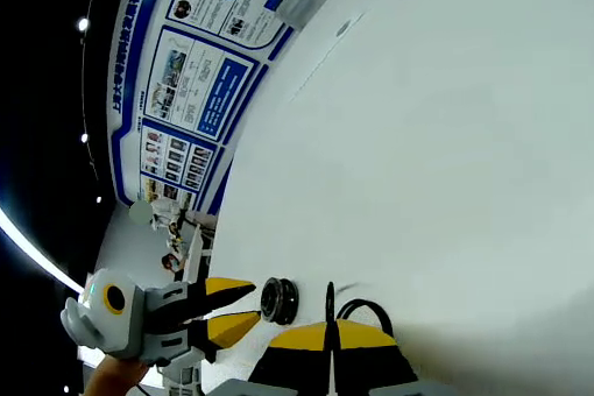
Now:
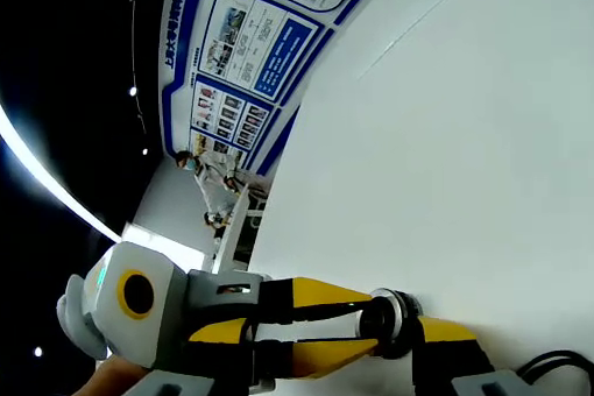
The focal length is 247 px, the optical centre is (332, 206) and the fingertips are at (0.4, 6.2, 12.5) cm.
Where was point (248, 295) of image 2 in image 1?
[181, 294]
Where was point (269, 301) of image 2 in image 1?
[193, 295]
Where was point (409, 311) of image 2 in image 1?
[288, 293]
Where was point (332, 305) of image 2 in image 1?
[229, 290]
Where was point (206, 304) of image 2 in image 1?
[158, 307]
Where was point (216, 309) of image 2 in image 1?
[164, 309]
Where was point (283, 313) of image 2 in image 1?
[205, 305]
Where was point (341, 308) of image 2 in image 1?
[236, 292]
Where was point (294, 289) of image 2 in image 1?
[206, 284]
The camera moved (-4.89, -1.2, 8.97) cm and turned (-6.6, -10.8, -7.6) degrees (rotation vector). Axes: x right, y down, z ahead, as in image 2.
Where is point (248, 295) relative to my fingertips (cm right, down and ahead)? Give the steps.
In image 1: (181, 294)
Lens distortion: too large to triangulate
Estimated depth ≈ 14.2 cm
Right of the camera ≈ -5.3 cm
Down from the camera ≈ 5.6 cm
Offset = (right, down, depth) − fingertips = (-5.3, 5.6, 14.2) − (0.4, 6.2, 12.5) = (-5.7, -0.6, 1.7) cm
Between the fingers? no
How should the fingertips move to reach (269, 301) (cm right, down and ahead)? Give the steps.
In image 1: (193, 295)
Lens distortion: too large to triangulate
Estimated depth ≈ 14.1 cm
Right of the camera ≈ -3.9 cm
Down from the camera ≈ 5.9 cm
Offset = (right, down, depth) − fingertips = (-3.9, 5.9, 14.1) − (0.4, 6.2, 12.5) = (-4.3, -0.3, 1.6) cm
Between the fingers? no
